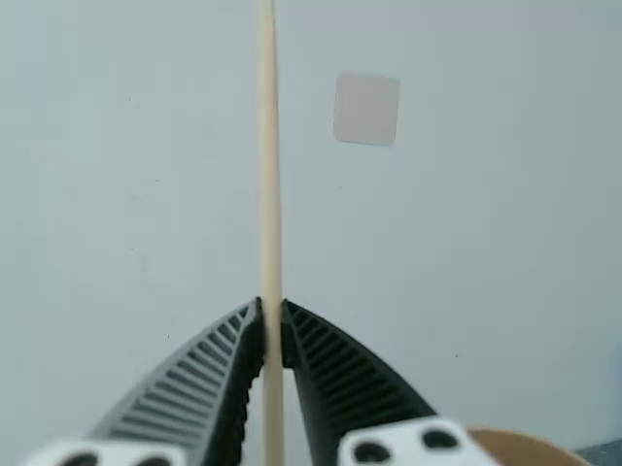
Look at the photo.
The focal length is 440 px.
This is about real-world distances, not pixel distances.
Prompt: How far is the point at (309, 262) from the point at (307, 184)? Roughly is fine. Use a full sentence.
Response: A straight line from the point at (309, 262) to the point at (307, 184) would be 0.07 m long.

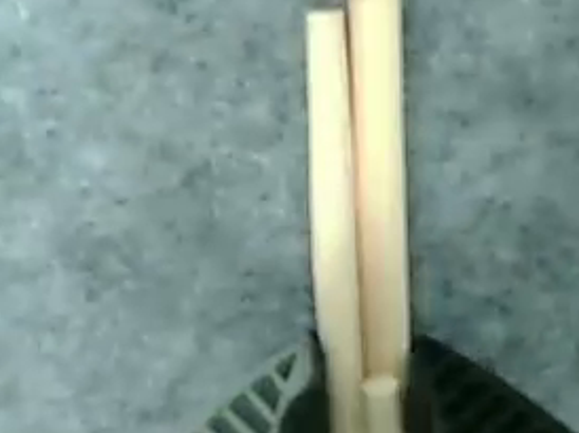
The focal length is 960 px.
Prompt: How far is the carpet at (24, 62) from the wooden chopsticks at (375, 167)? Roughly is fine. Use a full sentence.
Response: A straight line from the carpet at (24, 62) to the wooden chopsticks at (375, 167) would be 0.04 m long.

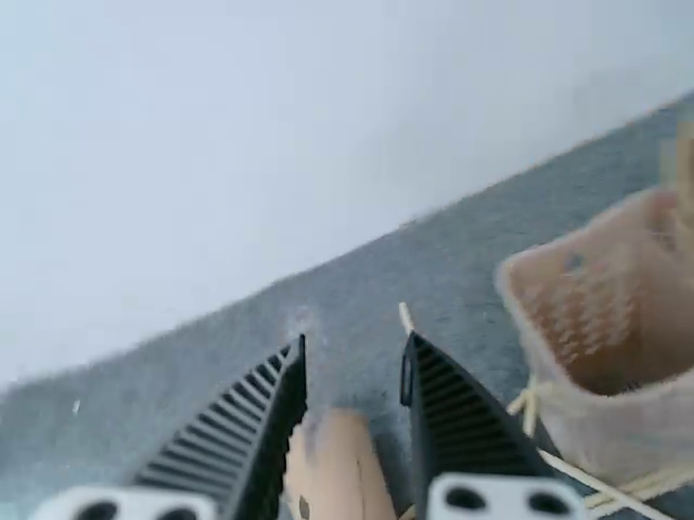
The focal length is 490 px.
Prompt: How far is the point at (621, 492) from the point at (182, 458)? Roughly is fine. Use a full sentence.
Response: A straight line from the point at (621, 492) to the point at (182, 458) would be 0.29 m long.

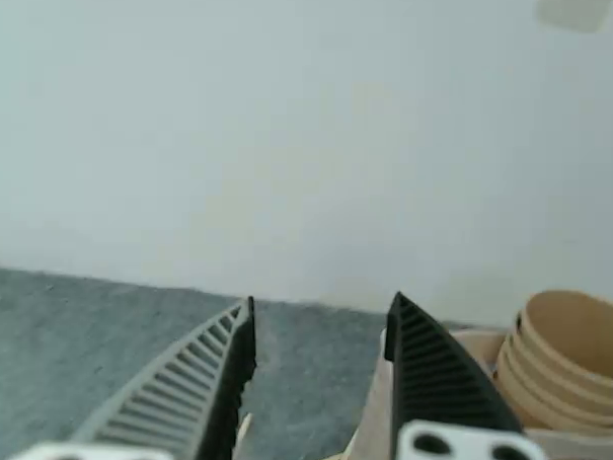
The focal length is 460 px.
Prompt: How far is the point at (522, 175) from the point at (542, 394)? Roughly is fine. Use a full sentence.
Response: A straight line from the point at (522, 175) to the point at (542, 394) would be 0.27 m long.

